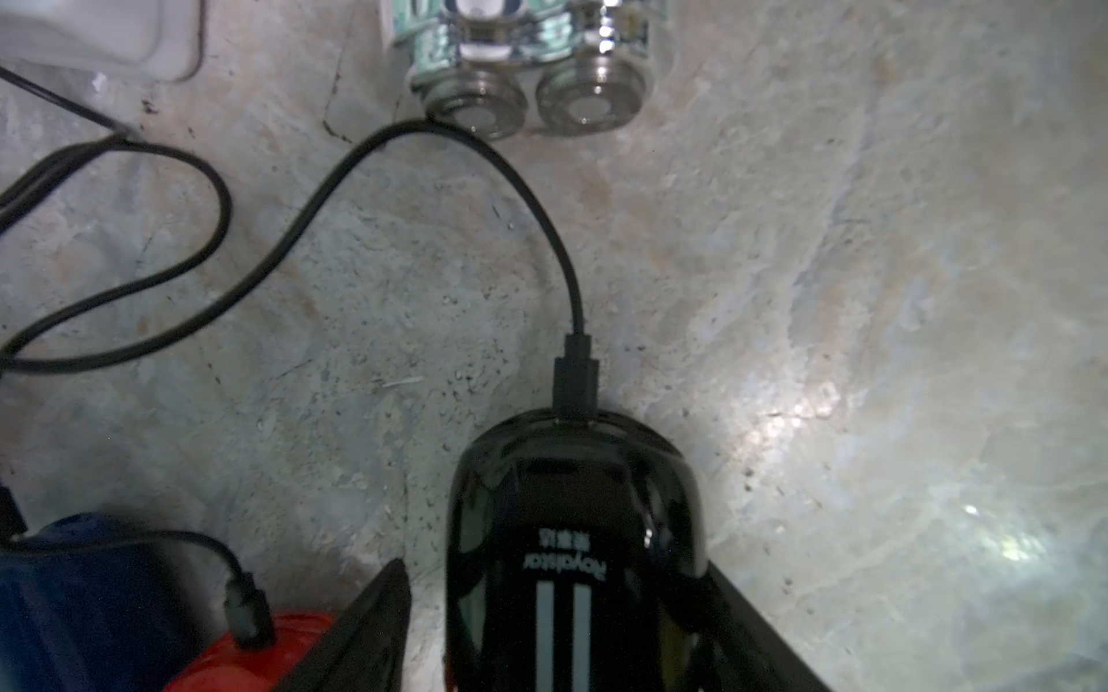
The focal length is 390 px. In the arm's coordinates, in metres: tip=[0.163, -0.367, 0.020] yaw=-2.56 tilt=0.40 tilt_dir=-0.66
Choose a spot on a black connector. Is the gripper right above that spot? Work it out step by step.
Black connector: pixel (575, 378)
Going straight down, the gripper lands at: (552, 545)
Error right in the picture ≈ 0.006 m
Error up in the picture ≈ 0.045 m
Picture right, in the arm's axes = (cos(yaw), sin(yaw)) = (cos(-2.56), sin(-2.56)) = (-0.836, -0.549)
Picture up, in the arm's axes = (-sin(yaw), cos(yaw)) = (0.549, -0.836)
Move = error right * picture right + error up * picture up = 0.006 * (-0.836, -0.549) + 0.045 * (0.549, -0.836) = (0.020, -0.041) m
New position = tip + move = (0.163, -0.367) + (0.020, -0.041) = (0.183, -0.408) m
Distance to move = sqrt(0.020^2 + (-0.041)^2) = 0.046 m
Lined up (within 0.02 m)? 0.046 >= 0.02, so no
